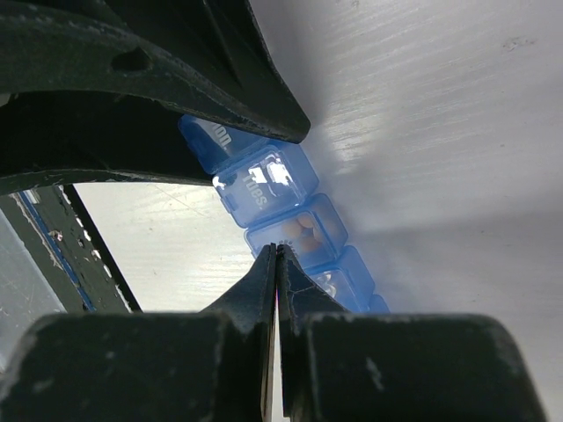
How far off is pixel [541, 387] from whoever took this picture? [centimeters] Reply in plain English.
Looking through the camera, pixel [541, 387] is about 14.7 centimeters away.
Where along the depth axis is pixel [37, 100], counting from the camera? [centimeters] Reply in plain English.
Pixel [37, 100] lies at roughly 11.1 centimeters from the camera.
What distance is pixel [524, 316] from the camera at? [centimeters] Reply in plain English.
Measured from the camera, pixel [524, 316] is 13.7 centimeters away.
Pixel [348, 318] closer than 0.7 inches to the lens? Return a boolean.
false
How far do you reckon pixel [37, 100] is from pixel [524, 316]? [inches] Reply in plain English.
Straight-line distance, pixel [37, 100] to pixel [524, 316]: 7.7 inches.
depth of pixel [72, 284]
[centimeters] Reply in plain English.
Looking through the camera, pixel [72, 284] is about 31.8 centimeters away.
